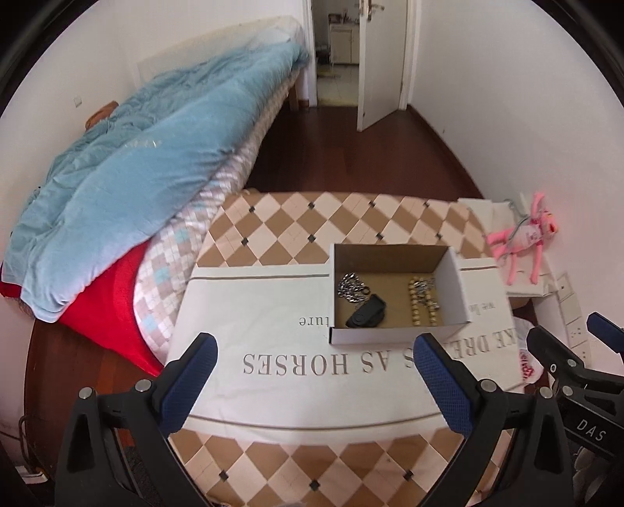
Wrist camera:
Prompt: Please report the distance between the lens and pixel <385, 111>.
Response: 1.651 m

Prompt: Need to know the nearer one: pixel <202, 329> or pixel <171, 92>.
Response: pixel <202, 329>

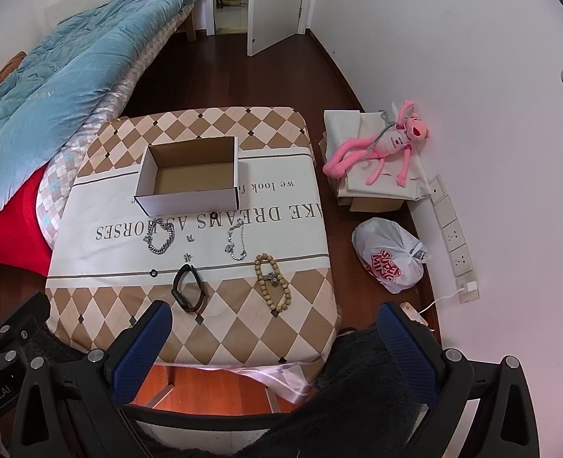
Prompt: Please report the distance between the lens and pixel <122, 138>.
Response: 0.495 m

Prompt: Need to know the nearer one: pixel <190, 152> or pixel <170, 399>.
Response: pixel <190, 152>

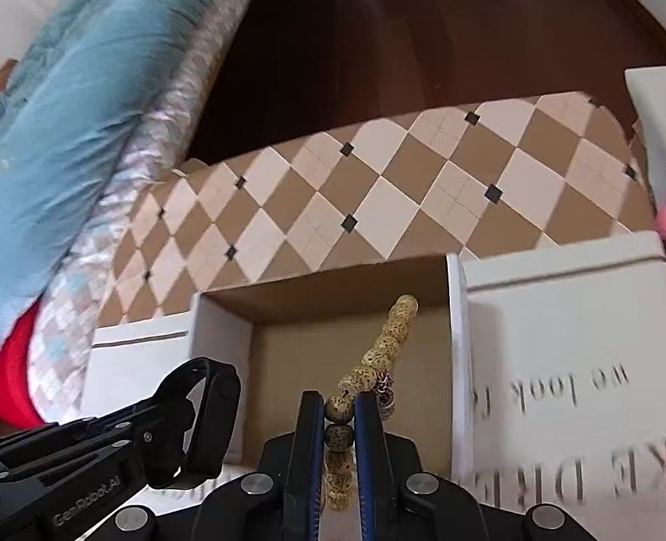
Prompt: Please report the distance between the lens and pixel <177, 209>.
Response: 0.451 m

Prompt: Need to know the nearer one: pixel <142, 295> or pixel <193, 427>.
Response: pixel <193, 427>

